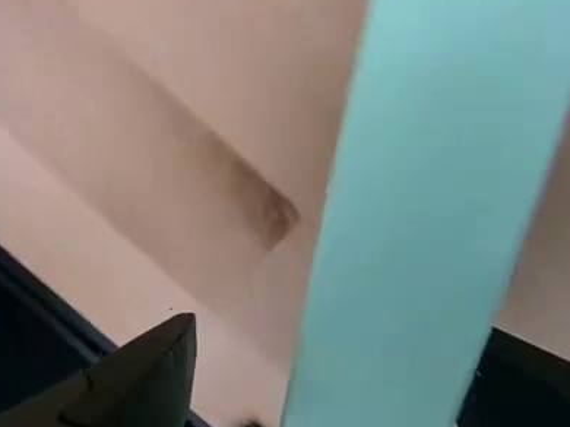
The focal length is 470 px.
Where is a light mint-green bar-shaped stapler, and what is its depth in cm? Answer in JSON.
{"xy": [442, 215], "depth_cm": 5.7}
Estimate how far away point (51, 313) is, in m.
0.18
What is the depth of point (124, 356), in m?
0.08
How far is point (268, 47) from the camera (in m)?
0.10
